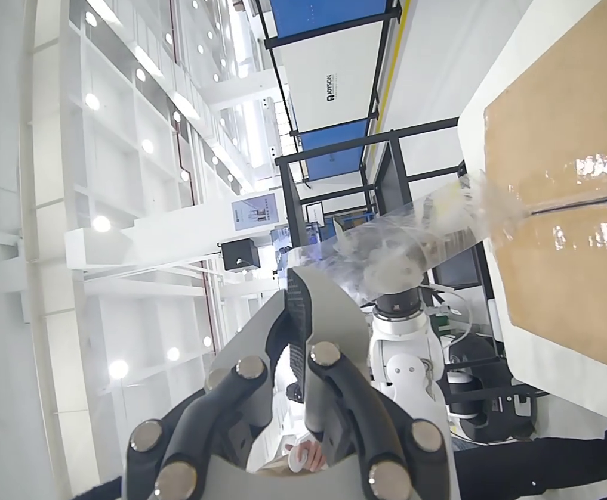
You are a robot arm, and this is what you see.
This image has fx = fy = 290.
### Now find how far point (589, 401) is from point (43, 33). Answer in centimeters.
That's roughly 467.0 centimeters.

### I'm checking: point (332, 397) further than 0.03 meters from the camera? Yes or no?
yes

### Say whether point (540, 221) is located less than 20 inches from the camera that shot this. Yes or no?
yes

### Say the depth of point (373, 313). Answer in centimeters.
I'd say 40.8 centimeters.

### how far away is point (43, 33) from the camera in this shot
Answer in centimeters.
Somewhere near 280.4 centimeters.

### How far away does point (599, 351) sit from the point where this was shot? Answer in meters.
It's about 0.193 meters away.

